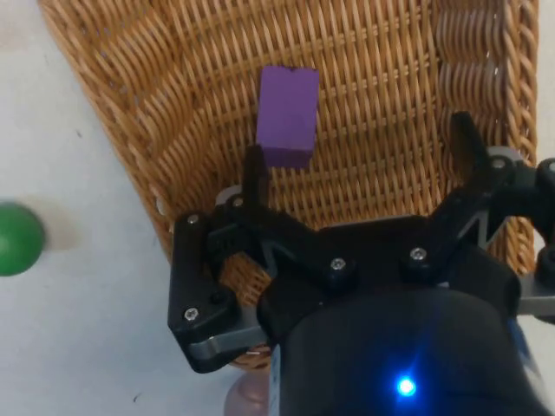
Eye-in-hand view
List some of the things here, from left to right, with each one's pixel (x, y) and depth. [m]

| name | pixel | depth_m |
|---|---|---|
| green ball | [22, 236] | 0.314 |
| wicker basket | [173, 85] | 0.260 |
| pink round object | [249, 396] | 0.434 |
| purple rectangular block | [289, 97] | 0.266 |

